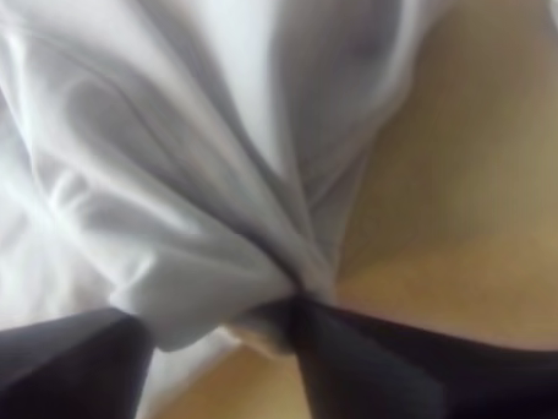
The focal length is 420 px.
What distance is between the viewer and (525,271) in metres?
0.121

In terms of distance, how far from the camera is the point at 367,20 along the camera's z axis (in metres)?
0.106

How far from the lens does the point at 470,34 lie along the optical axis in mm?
128

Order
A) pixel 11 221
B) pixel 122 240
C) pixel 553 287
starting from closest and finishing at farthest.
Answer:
pixel 122 240 → pixel 553 287 → pixel 11 221

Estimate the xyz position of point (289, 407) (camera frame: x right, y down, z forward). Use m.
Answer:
(0.005, 0.066, 0.130)

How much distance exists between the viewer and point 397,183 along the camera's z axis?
13.0 centimetres

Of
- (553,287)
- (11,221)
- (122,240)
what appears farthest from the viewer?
(11,221)

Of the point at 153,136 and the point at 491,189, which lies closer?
the point at 153,136

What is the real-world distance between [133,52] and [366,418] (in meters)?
0.103

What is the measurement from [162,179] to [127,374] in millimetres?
47

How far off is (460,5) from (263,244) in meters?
0.111

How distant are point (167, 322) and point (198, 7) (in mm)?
80

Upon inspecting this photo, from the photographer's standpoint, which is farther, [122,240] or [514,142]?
[514,142]

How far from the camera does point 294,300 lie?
10.5 centimetres

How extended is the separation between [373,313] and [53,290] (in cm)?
10.9

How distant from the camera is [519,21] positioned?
12.5cm

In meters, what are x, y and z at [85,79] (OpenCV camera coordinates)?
(-0.054, -0.037, 0.105)

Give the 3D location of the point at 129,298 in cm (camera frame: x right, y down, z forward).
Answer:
(-3.4, 2.0, 9.0)

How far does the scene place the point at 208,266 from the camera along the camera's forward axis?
0.095 meters

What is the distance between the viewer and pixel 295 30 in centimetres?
9.4

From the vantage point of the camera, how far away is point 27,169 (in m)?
0.138

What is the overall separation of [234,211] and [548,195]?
10.5 centimetres
